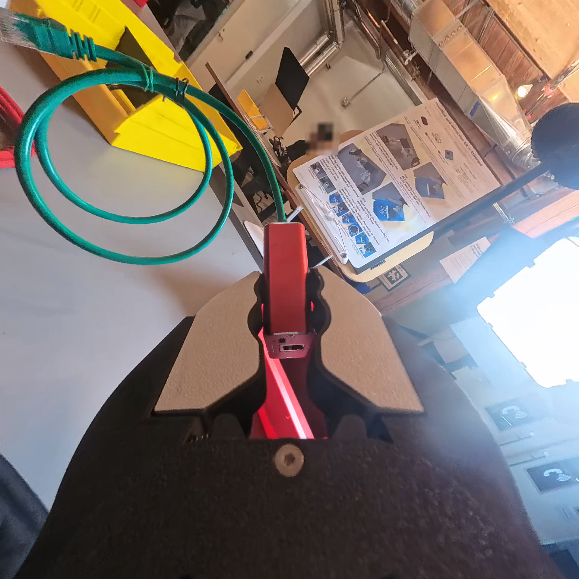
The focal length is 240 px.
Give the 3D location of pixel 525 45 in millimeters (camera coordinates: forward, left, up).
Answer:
(2234, -2168, 2245)

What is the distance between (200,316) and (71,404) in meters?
0.137

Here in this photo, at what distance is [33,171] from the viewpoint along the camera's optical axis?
0.219m

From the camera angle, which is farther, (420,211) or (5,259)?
(420,211)

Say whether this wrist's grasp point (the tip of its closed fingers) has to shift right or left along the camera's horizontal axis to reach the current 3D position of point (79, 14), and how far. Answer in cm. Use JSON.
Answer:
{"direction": "left", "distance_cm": 29.9}

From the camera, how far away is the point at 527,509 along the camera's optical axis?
12.970 ft

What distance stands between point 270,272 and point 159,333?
6.71 inches

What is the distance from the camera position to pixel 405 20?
2.911 meters

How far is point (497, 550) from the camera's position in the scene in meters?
0.039

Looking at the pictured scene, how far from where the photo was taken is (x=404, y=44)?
3257 millimetres

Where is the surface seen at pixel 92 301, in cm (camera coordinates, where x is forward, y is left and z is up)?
(20.0, 16.3, -1.0)

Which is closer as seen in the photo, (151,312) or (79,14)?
(151,312)

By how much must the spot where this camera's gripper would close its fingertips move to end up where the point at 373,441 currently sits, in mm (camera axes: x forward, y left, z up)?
(-92, -19, -41)

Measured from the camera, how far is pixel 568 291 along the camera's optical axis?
0.418m

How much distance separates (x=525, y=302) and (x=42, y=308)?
28.78 inches

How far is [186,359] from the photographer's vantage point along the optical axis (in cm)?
7.6

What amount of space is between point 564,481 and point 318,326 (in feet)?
21.024

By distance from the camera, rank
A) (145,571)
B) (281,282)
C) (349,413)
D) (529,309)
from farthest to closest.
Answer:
(529,309), (281,282), (349,413), (145,571)

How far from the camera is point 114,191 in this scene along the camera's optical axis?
0.951 feet

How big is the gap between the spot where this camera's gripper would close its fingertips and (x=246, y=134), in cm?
9.4

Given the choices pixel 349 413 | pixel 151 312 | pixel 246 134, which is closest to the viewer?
pixel 349 413

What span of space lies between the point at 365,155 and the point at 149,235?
526mm

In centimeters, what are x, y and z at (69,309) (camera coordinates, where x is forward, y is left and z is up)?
(18.3, 16.6, -1.5)

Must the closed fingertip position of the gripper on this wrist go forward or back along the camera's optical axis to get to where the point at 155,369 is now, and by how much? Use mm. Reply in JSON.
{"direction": "back", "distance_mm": 71}

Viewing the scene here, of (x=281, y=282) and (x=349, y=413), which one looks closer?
(x=349, y=413)

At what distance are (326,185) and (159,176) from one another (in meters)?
0.355

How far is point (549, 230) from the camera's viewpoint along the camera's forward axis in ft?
7.067
